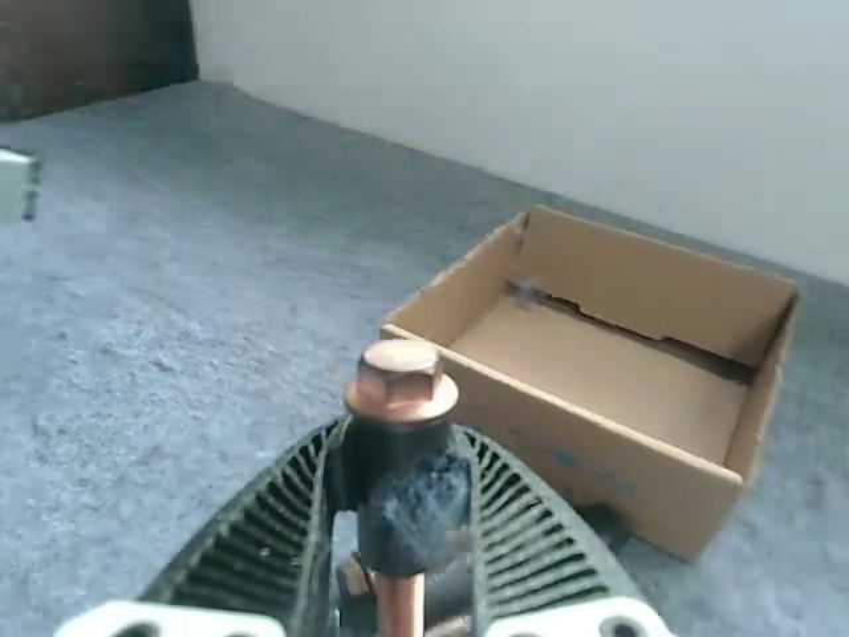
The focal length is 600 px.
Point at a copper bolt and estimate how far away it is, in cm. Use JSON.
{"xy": [402, 388], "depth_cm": 10.2}
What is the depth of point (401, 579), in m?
0.11
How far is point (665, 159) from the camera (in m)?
0.44
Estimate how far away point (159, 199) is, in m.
0.46
